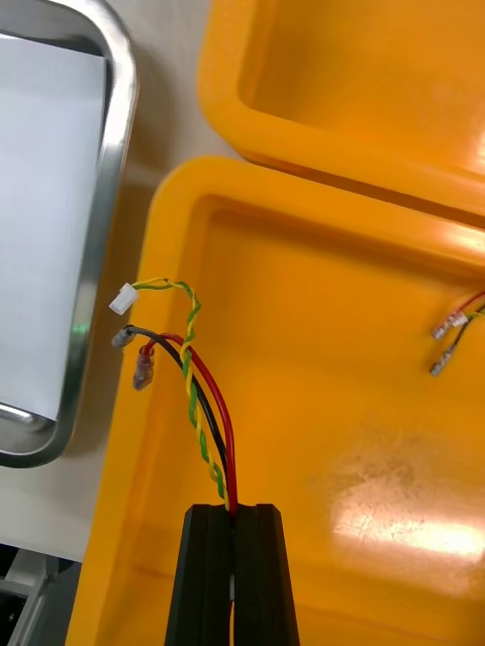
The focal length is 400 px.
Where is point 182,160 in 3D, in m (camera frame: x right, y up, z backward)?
(-0.029, 0.091, -0.224)

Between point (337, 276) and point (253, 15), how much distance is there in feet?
0.44

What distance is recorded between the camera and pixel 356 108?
0.696 ft

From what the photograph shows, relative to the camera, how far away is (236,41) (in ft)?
0.49

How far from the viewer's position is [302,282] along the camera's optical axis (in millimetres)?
237

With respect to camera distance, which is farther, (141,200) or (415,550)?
(415,550)

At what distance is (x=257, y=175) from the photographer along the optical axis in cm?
16.1

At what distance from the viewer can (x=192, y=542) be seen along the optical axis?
0.09 meters

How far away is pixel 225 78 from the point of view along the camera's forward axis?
15.2cm

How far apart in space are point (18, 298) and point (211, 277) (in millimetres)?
119

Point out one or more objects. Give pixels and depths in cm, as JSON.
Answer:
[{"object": "yellow bin", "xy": [404, 515], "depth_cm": 27.6}]

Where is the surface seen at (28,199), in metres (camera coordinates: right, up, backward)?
(-0.118, 0.071, -0.227)

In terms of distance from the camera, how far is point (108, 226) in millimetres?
202

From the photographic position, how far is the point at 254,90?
0.21m

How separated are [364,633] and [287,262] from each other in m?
0.28

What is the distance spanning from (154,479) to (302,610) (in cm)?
15.5

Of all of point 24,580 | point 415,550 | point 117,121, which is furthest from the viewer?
point 24,580

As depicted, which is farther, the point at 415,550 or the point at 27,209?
the point at 415,550
